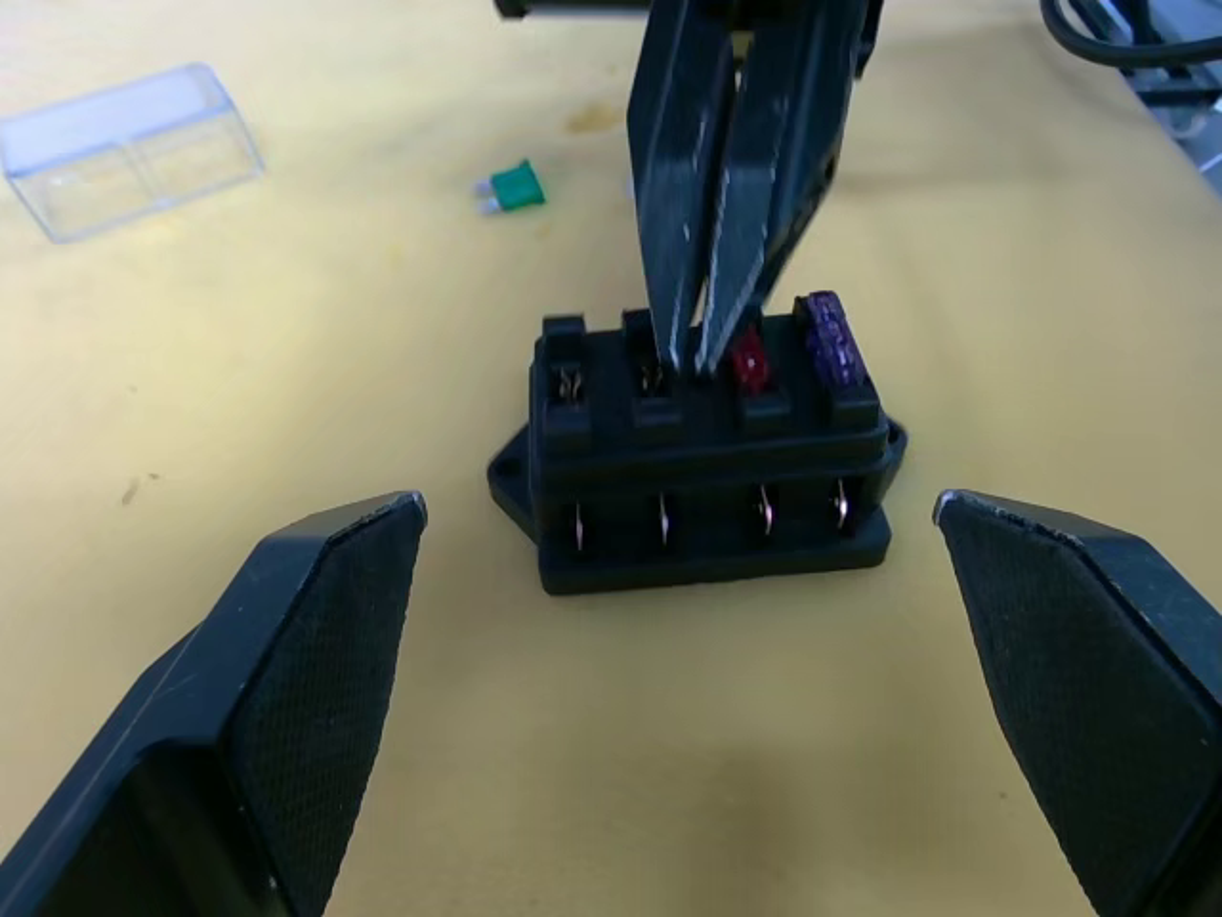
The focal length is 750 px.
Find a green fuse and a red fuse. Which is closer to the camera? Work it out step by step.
Green fuse: at (516, 190), depth ≈ 21.1 cm
Red fuse: at (753, 373), depth ≈ 12.5 cm
Depths: 12.5 < 21.1
Closer: red fuse
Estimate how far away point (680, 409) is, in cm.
12.4
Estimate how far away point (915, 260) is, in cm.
18.6
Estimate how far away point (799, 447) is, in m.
0.122
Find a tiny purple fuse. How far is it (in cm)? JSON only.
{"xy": [829, 339], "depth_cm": 12.3}
